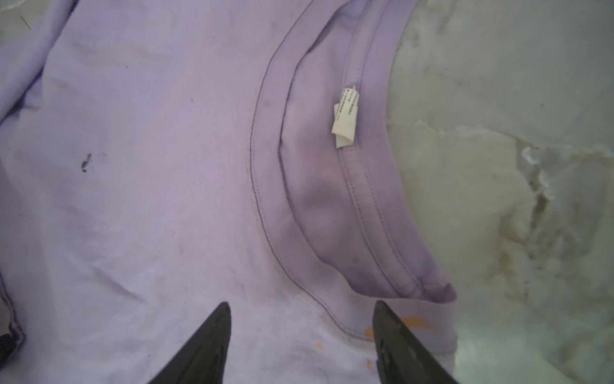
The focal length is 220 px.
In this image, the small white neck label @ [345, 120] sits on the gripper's right.
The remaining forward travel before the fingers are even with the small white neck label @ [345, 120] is 2.7 in.
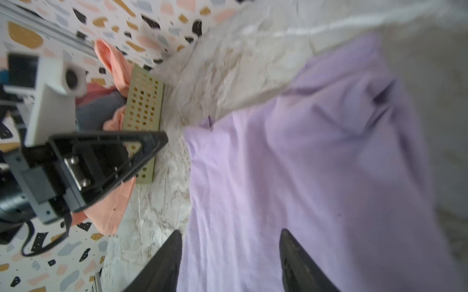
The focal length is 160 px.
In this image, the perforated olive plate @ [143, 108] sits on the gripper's left.
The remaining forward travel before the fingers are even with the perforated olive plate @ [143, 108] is 13.3 in.
